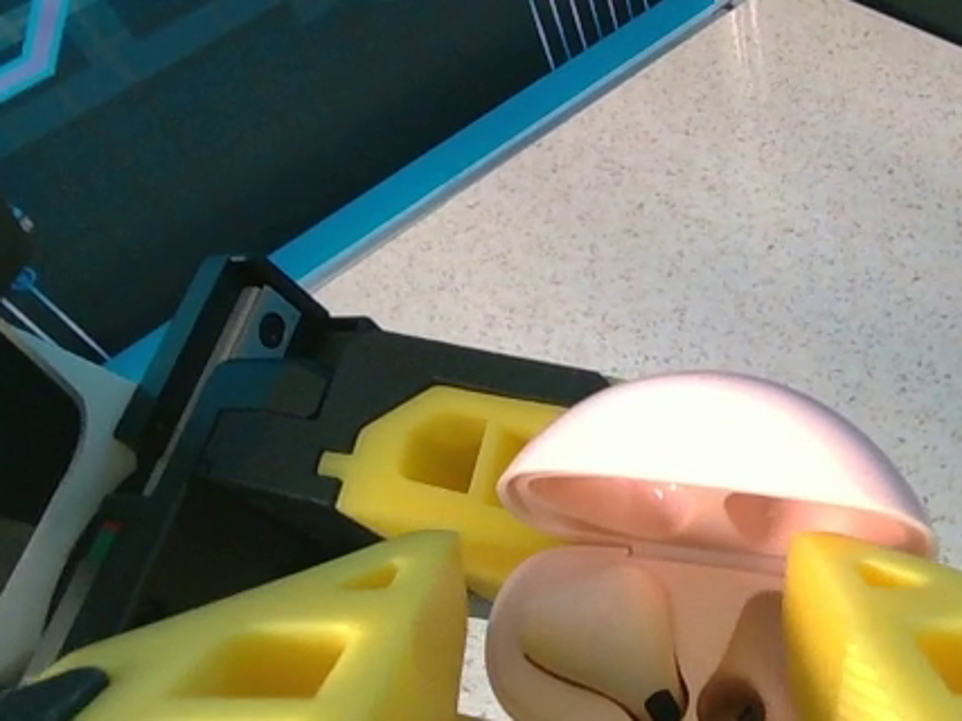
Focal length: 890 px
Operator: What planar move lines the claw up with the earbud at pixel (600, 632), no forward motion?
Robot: Left: 0.3 cm, down: 0.8 cm
